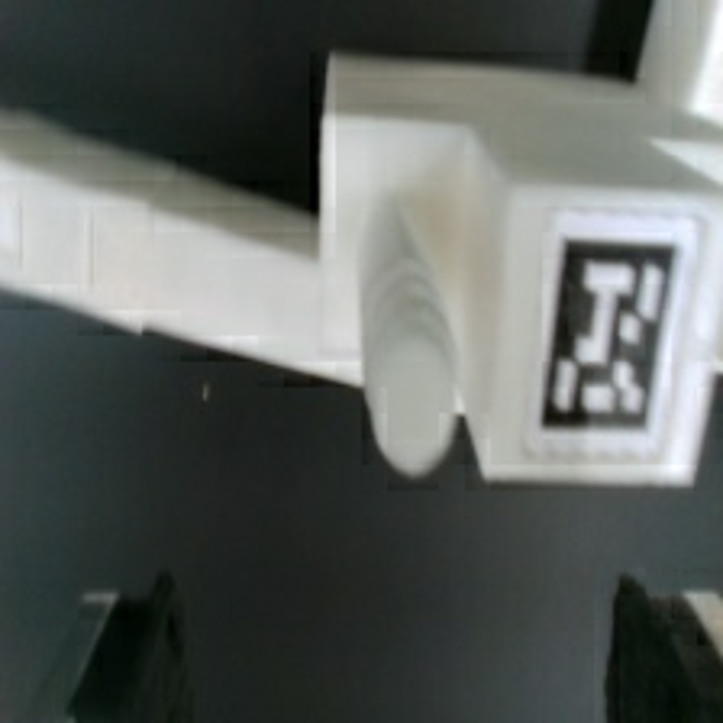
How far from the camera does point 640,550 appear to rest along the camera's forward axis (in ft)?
0.722

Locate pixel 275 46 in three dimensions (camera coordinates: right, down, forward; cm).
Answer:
(-3.0, -5.7, 16.8)

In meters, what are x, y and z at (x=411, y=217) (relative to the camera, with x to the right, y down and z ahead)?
(0.009, -0.016, 0.106)

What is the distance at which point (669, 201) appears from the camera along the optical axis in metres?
0.082

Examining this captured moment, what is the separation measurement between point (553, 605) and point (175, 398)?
166 mm

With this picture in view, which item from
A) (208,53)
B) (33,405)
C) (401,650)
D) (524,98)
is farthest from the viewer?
(401,650)

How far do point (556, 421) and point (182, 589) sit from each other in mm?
171

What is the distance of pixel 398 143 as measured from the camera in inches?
4.16

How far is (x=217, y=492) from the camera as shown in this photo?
203 millimetres

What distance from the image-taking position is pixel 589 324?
0.283 ft

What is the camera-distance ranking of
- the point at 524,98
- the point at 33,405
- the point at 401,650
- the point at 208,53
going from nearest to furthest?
the point at 524,98 < the point at 208,53 < the point at 33,405 < the point at 401,650

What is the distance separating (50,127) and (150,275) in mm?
52

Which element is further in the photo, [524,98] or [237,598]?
[237,598]

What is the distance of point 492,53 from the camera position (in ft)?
0.563

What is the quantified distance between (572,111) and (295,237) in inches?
3.22

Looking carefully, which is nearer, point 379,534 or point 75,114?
point 75,114

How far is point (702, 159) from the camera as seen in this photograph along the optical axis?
10.9cm

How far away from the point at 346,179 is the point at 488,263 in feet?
0.106

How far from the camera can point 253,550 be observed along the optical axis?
8.26 inches

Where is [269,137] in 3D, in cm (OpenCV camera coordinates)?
(-3.3, -4.2, 17.4)

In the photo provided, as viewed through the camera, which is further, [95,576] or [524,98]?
[95,576]

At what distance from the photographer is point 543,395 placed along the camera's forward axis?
8.9 cm

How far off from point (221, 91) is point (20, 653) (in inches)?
6.31
